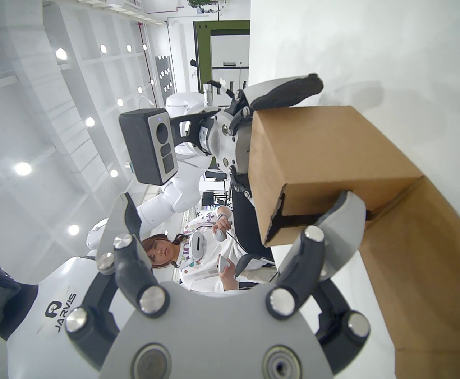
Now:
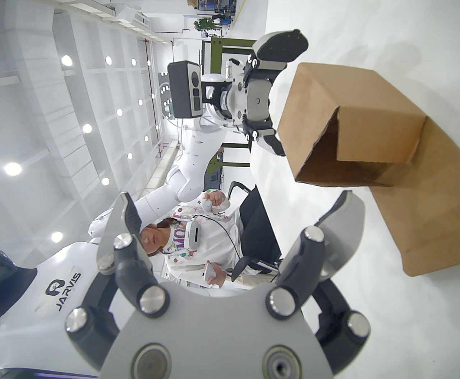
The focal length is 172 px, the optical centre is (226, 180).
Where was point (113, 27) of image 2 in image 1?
[105, 13]
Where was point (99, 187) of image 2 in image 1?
[108, 180]
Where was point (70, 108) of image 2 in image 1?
[70, 103]
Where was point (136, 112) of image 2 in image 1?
[137, 101]
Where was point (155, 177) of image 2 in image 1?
hidden
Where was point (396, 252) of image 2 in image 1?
[381, 326]
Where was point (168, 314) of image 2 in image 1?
on the gripper
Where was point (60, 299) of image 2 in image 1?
[58, 321]
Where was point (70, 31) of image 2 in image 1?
[62, 23]
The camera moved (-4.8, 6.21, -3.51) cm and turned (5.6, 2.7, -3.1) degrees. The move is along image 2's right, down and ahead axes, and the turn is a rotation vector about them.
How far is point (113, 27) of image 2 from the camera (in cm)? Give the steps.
Same point in image 1: (105, 13)
Lens distortion: too large to triangulate
Depth ~ 494.0 cm
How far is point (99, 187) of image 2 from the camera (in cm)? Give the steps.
Same point in image 1: (108, 180)
Lens distortion: small
With the camera's turn undone = (108, 180) rotated by (-5.6, -2.7, 3.1) degrees = (95, 190)
Shift in x = 95 - 99 = -4 px, too small to triangulate
Depth ~ 502.6 cm
